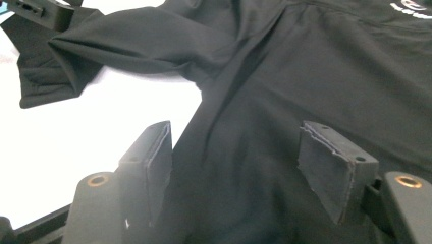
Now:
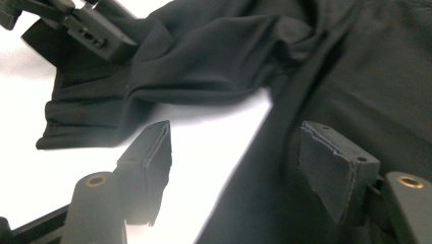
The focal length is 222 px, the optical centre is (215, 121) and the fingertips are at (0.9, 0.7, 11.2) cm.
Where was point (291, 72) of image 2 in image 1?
[216, 75]
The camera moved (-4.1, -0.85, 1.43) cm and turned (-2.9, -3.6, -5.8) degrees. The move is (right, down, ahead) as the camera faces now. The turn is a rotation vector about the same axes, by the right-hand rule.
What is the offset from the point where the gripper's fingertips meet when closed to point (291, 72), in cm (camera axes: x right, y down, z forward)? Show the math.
Match in image 1: (216, 75)
Lens distortion: small
Corrected for the turn = (216, 75) rotated by (2.9, 3.6, 5.8) degrees = (235, 64)
Disparity in x = 235 - 291 = -56 px
Pixels from centre = 235 - 215 = 20 px
Depth = (focal length · move right - pixels from centre · move ahead) / disparity = (222 · (-4.1) - 20 · 1.43) / (-56) = (-910.2 - 28.6) / (-56) = -938.8 / (-56) = 16.8 cm
Right of the camera = (x - centre x) · depth / focal length = (291 - 215) · 16.8 / 222 = 5.8 cm
Down from the camera = (y - centre y) · depth / focal length = (72 - 121) · 16.8 / 222 = -3.7 cm
From the fingertips = (right, down, depth) - fingertips = (5.8, -3.7, 16.8) - (0.9, 0.7, 11.2) = (4.9, -4.4, 5.6) cm
Between the fingers? no
